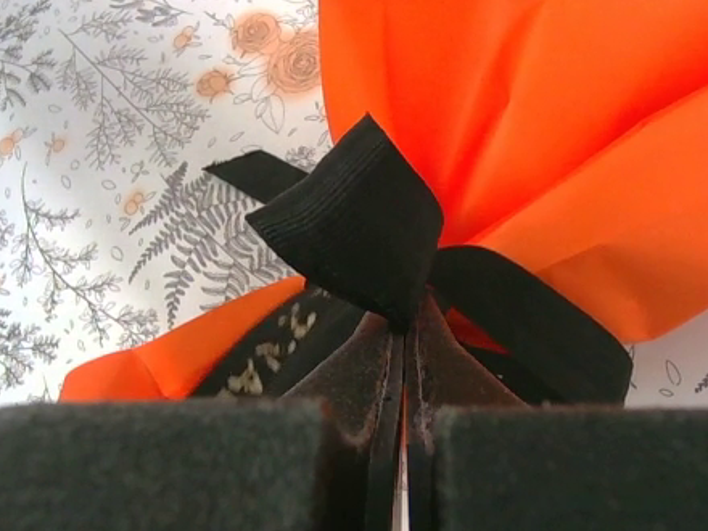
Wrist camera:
Question: Distance of pixel column 132, row 269 from camera < 70 centimetres?
Answer: yes

Question: What distance is pixel column 237, row 60 from the camera at?
Answer: 36.8 centimetres

Question: Which one is farther, camera-wise: pixel column 523, row 123 or pixel column 107, row 163?
Answer: pixel column 107, row 163

Question: Depth check: which is nearer the camera, pixel column 380, row 158 or pixel column 230, row 282?
Answer: pixel column 380, row 158

Question: Estimate depth: pixel column 168, row 156.
Answer: 36.4 centimetres

